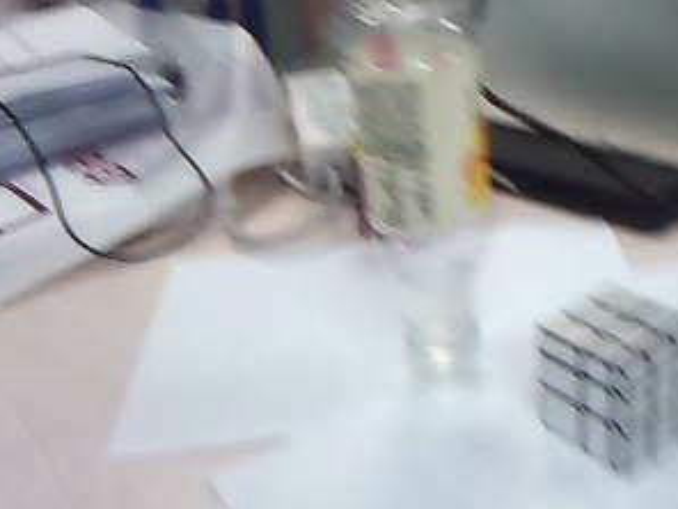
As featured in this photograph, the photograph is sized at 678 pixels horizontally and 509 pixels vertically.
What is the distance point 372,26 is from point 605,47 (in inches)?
15.78

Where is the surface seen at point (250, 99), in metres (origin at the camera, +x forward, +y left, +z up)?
(0.829, 0.068, 0.120)

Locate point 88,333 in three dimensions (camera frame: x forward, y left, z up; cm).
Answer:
(65.8, 14.9, -4.8)

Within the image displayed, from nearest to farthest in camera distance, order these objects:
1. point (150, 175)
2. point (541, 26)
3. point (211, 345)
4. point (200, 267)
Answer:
point (211, 345) < point (200, 267) < point (150, 175) < point (541, 26)

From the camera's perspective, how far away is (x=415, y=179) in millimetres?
498

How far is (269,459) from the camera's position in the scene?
523mm

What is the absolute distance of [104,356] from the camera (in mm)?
631

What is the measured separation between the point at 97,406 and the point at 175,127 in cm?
32.0

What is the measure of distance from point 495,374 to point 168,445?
173 mm

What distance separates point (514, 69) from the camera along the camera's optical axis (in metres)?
0.908

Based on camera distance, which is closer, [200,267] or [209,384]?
[209,384]

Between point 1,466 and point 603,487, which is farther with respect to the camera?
point 1,466

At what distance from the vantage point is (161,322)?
25.92 inches

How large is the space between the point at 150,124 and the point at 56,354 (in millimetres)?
263

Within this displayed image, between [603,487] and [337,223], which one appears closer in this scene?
[603,487]

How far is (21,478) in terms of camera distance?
0.538 m

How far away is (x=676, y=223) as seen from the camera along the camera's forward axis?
0.691 m

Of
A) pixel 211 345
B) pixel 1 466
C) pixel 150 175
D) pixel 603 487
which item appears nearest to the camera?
pixel 603 487

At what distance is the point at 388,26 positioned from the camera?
483mm

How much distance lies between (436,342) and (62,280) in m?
0.287

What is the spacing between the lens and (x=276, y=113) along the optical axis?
84.4 centimetres

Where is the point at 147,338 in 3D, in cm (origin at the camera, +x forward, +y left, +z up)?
(64.3, 11.2, -5.0)

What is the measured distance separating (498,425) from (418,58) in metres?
0.188
